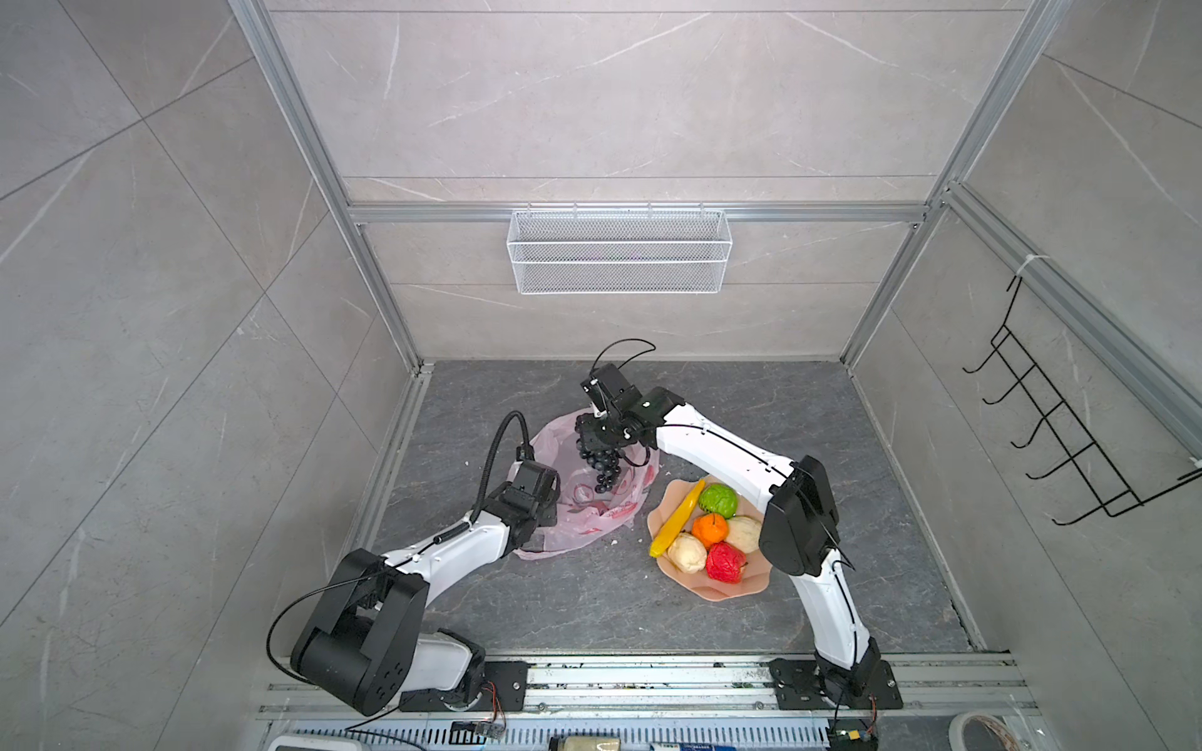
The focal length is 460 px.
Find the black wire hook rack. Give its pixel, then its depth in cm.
(1114, 494), 59.4 cm
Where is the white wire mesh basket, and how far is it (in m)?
(575, 240), 0.938 m
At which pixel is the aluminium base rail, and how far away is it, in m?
(979, 702), 0.750 m
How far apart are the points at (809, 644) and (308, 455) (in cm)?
96.8
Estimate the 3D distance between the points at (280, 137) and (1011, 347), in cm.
131.1
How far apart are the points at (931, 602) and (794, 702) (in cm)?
33.3
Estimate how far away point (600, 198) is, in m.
0.93
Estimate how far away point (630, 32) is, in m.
0.71
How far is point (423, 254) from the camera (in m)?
1.03
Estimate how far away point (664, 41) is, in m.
0.72
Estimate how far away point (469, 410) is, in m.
1.12
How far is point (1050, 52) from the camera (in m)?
0.71
